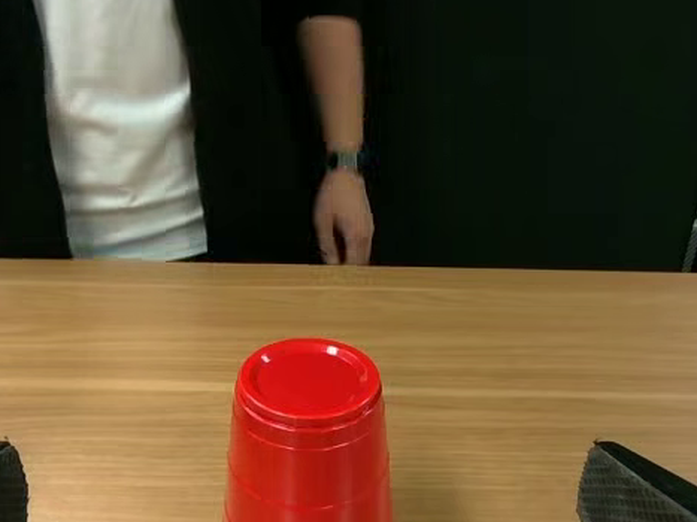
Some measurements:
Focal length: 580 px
> how far apart the surface at column 670, row 181 and the surface at column 624, row 29
(Unit: cm)
24.6 cm
> Judging by depth only, is the surface at column 670, row 181 nearer to the viewer than the surface at column 94, row 166?
nope
> For this image, determine the depth of the surface at column 614, row 143. (Unit: cm)
87.7 cm
> What is the depth value of the surface at column 544, row 442 in cm?
38.8 cm
> Need the closer of the surface at column 209, row 245 and the surface at column 561, row 123 to the camera.
the surface at column 209, row 245
> Looking at this photo, what's the depth of the surface at column 624, row 29 in cm?
81.5 cm
> Estimate the distance that separates the surface at column 544, row 442 and the surface at column 561, row 123. (Unit: cm)
58.9 cm
> Straight-line distance, the surface at column 94, row 166 to the surface at column 209, row 245 in cm?
15.7 cm
